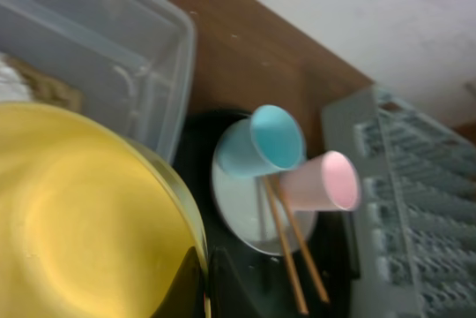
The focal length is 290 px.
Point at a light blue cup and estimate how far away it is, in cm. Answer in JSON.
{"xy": [247, 158], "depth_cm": 31.5}
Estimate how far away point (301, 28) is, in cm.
60.9
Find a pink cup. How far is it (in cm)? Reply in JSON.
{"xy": [321, 185], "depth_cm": 34.3}
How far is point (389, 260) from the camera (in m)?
0.41
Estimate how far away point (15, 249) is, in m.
0.13
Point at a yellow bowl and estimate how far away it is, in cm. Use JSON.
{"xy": [63, 235], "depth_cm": 13.7}
